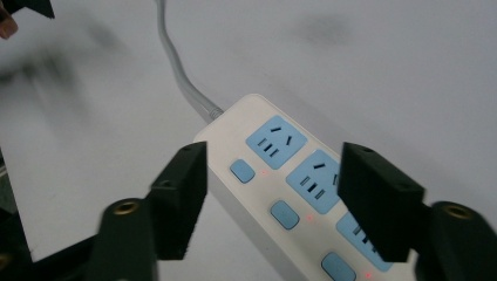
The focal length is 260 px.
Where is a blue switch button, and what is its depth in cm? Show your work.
Position in the image: (243, 171)
Edges: (233, 162), (251, 179)
Size in the image = √((251 - 233)² + (179 - 162)²) = 25 px
Real size ≈ 1.8 cm
Depth = focal length × real size / size in the image = 260 × 1.8 / 25 = 18.7 cm
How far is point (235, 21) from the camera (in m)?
0.308
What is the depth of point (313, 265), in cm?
14.4
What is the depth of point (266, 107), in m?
0.202
